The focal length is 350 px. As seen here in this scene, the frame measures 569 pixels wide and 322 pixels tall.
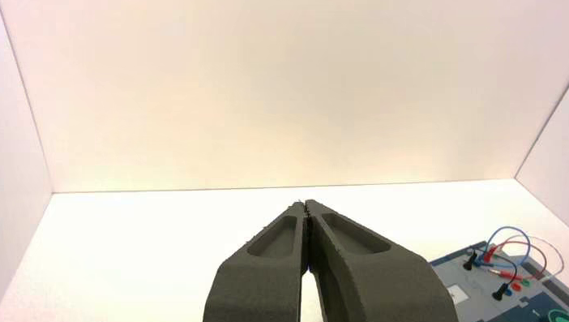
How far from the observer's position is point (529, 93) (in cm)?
77.7

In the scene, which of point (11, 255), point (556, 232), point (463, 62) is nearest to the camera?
point (11, 255)

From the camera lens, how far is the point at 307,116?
2.309 ft

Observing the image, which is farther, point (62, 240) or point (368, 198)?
point (368, 198)

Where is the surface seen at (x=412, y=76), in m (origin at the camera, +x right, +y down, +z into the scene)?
(0.256, -0.168, 0.695)

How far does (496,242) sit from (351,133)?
1.245 feet

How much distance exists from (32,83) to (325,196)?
594mm

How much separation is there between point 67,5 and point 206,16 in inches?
7.95

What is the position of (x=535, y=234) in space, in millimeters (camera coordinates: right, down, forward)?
(549, 162, 769)

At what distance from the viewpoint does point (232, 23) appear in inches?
22.36

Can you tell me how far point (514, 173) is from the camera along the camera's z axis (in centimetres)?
93.0

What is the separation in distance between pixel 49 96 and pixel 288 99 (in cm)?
41.5

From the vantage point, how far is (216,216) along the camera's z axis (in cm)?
70.9

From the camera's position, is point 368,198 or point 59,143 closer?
point 59,143

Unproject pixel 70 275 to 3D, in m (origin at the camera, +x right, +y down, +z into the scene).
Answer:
(-0.348, 0.186, 0.566)

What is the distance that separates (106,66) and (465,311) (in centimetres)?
70.1

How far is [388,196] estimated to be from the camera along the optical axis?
82.1 centimetres

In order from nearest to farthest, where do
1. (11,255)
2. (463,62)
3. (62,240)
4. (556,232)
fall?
(11,255), (62,240), (463,62), (556,232)

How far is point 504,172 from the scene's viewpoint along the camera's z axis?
3.018 ft

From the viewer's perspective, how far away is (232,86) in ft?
2.086

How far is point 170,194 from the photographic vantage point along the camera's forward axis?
0.747 meters

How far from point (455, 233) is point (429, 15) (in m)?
0.444

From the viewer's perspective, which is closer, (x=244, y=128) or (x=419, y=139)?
(x=244, y=128)
